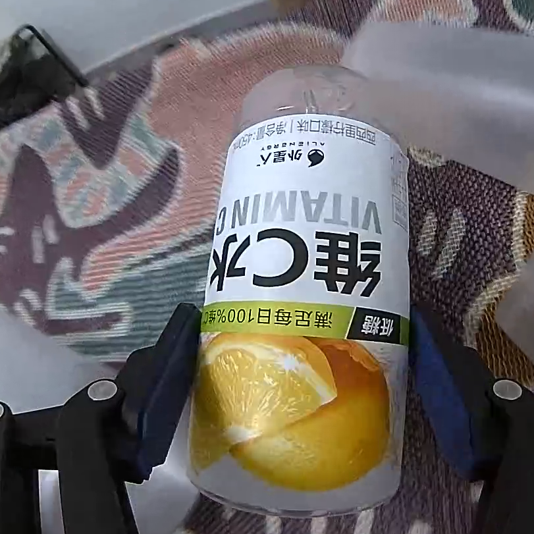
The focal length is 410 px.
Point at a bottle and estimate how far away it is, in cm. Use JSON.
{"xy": [296, 427], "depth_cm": 8.1}
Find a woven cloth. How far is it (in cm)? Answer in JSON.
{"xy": [84, 209], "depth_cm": 25.7}
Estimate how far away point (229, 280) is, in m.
0.100
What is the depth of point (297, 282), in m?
0.095
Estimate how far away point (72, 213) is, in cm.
25.9
